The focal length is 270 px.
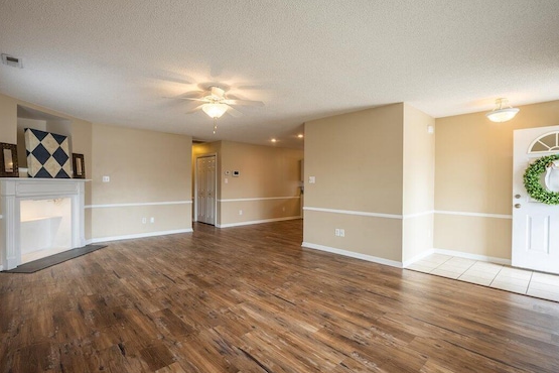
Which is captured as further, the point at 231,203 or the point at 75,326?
the point at 231,203

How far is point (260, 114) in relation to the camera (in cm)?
471

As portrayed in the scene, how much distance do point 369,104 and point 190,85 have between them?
8.61 feet

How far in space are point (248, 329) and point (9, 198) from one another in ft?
13.1

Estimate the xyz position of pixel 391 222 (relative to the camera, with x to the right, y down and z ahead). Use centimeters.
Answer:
(171, 55, 424)

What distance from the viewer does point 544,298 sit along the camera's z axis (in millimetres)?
3100

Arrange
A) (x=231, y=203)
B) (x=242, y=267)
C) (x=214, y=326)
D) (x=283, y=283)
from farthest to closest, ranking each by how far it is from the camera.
(x=231, y=203) > (x=242, y=267) > (x=283, y=283) > (x=214, y=326)

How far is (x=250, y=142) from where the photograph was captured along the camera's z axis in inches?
315

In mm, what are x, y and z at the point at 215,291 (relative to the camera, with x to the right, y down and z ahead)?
(-751, 1216, 3085)

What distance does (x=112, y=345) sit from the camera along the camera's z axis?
6.66 ft

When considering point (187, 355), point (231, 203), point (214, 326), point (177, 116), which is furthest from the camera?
point (231, 203)

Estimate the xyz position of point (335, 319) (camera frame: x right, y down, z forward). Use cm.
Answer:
(52, 123, 254)

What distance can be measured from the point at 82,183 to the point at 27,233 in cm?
114

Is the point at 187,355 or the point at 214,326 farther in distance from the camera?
the point at 214,326

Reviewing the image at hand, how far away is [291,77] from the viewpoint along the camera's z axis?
3100mm

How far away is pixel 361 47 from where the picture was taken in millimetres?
2453

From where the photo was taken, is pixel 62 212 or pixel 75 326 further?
pixel 62 212

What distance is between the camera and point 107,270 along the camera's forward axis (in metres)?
3.74

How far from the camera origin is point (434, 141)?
5.06 m

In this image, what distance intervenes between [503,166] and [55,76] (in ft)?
20.8

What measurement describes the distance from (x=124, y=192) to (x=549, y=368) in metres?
6.62

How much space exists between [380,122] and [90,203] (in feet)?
18.6

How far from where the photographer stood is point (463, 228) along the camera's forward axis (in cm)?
483
